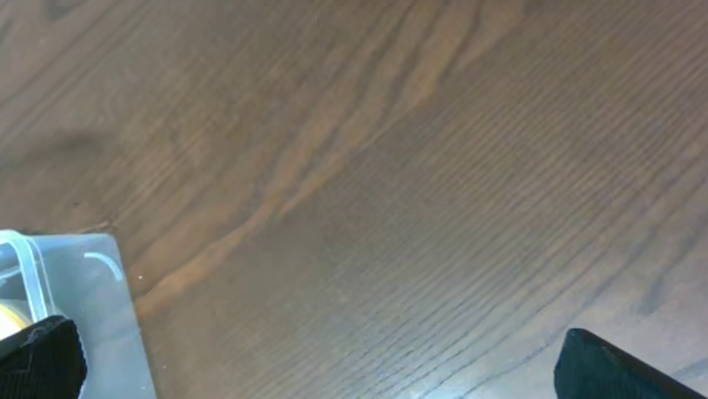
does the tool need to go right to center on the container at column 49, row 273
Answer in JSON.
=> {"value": false}
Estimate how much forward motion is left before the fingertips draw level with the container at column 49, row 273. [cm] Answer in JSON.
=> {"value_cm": 18.1}
